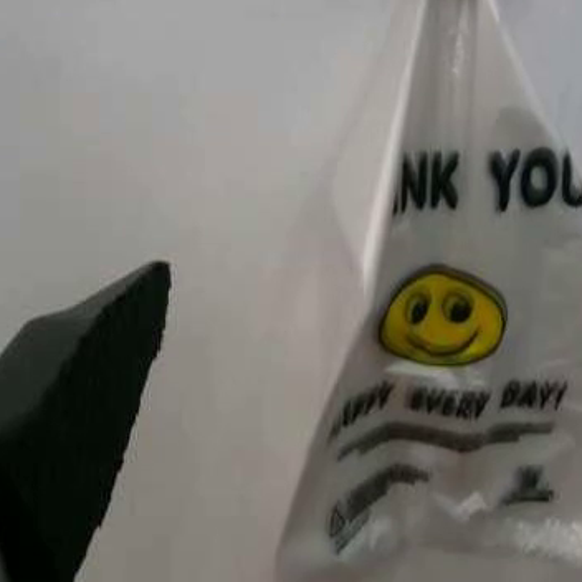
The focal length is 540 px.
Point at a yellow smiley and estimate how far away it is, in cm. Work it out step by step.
Position in the image: (445, 318)
Opposite edges: (390, 300), (501, 338)
Size in the image = √((501 − 390)² + (338 − 300)²) = 117 px
True size ≈ 9.2 cm
Distance from the camera = focal length × true size ÷ size in the image = 540 × 9.2 ÷ 117 = 42.5 cm
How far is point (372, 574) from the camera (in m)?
0.482
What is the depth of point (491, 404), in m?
0.444
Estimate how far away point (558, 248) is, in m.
0.414
